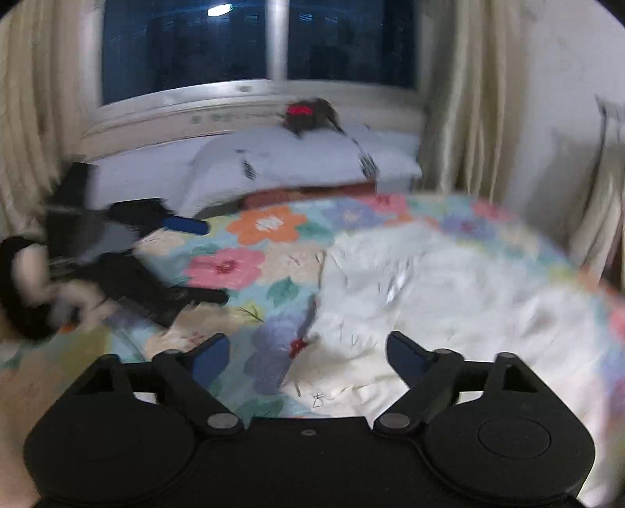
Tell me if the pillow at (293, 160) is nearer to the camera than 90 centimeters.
yes
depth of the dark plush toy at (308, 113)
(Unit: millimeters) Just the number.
764
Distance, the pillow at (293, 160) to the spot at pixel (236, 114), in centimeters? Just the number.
37.4
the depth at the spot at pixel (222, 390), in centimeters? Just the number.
32.4
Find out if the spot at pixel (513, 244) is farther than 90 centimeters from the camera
no
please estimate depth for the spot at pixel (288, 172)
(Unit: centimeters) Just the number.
71.3
